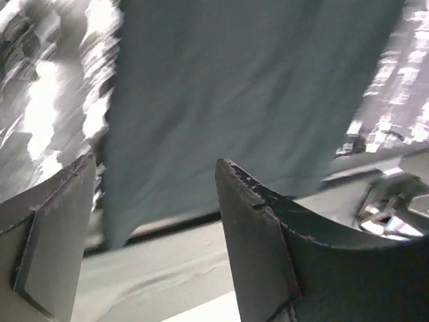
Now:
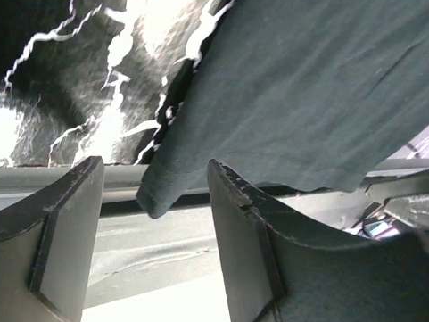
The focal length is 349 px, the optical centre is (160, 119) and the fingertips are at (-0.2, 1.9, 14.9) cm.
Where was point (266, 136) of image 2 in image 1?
[194, 166]
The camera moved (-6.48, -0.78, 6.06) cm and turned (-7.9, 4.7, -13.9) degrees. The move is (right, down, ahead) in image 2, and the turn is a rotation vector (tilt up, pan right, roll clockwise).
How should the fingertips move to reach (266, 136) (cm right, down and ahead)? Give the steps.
In image 1: (194, 166)
Lens distortion: small
Without the rotation = (194, 166) rotated by (7.9, -4.7, 13.9) degrees = (159, 121)
Shift in x = 159 − 266 = -107 px
Pixels from centre = 159 − 160 = -1 px
Depth = (focal length × move right − pixels from centre × move ahead) ÷ shift = (349 × (-6.48) − (-1) × 6.06) ÷ (-107) = (-2261.52 − (-6.06)) ÷ (-107) = -2255.46 ÷ (-107) = 21.1 cm
Right of the camera = (x − centre x) × depth ÷ focal length = (266 − 160) × 21.1 ÷ 349 = 6.4 cm
Down from the camera = (y − centre y) × depth ÷ focal length = (136 − 119) × 21.1 ÷ 349 = 1.0 cm
Offset = (right, down, depth) − fingertips = (6.4, 1.0, 21.1) − (-0.2, 1.9, 14.9) = (6.6, -0.9, 6.2) cm
Would the fingertips close on that exact spot? no
